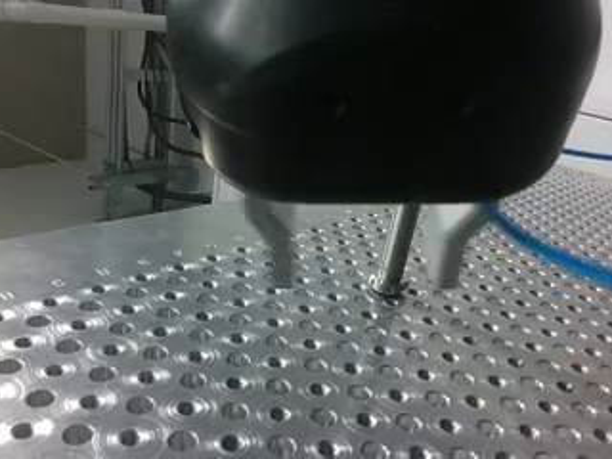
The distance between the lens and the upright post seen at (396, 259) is 27 centimeters.
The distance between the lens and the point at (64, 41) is 239 centimeters.
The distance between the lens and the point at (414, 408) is 20 centimeters.
